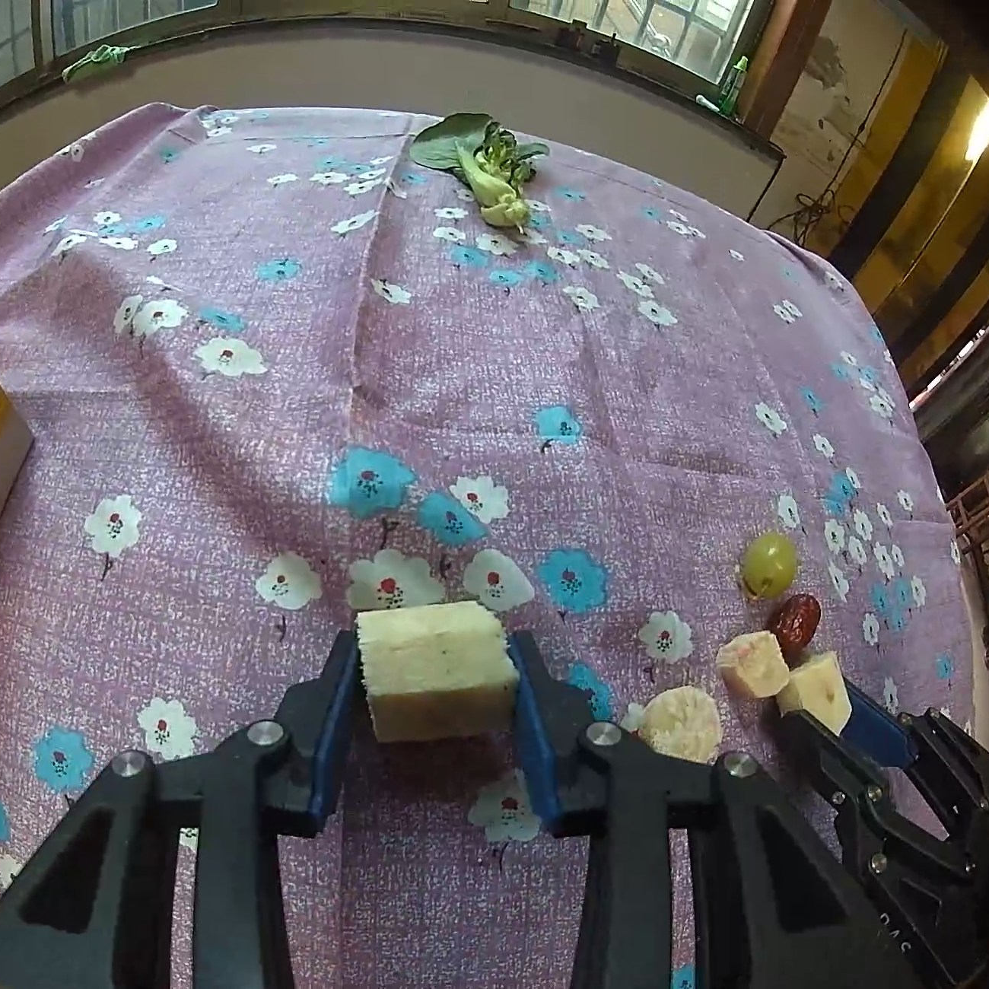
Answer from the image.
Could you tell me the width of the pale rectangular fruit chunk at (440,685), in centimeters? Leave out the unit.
3.4
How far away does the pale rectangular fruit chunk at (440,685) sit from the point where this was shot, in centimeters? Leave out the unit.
9.9
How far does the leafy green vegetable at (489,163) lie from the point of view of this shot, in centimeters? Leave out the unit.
25.9
